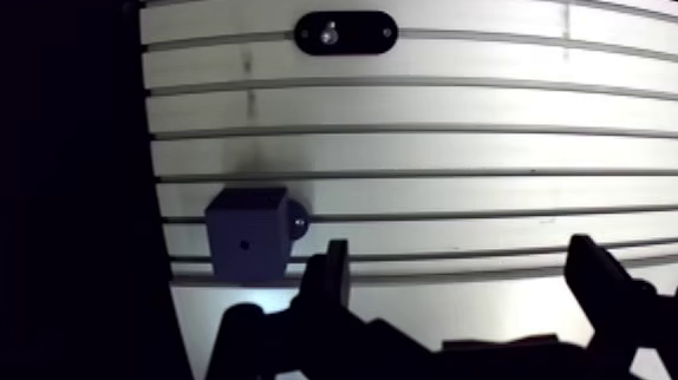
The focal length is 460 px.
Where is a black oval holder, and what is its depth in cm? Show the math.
Location: (346, 33)
Endpoints: (292, 34), (397, 31)
Apparent span = √((397 − 292)² + (34 − 31)²) = 105 px
Physical span ≈ 10.5 cm
Distance = focal length × physical span / apparent span = 460 × 10.5 / 105 = 46.0 cm
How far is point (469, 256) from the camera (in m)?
0.530
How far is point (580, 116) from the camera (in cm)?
48.2
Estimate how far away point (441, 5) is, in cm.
43.6
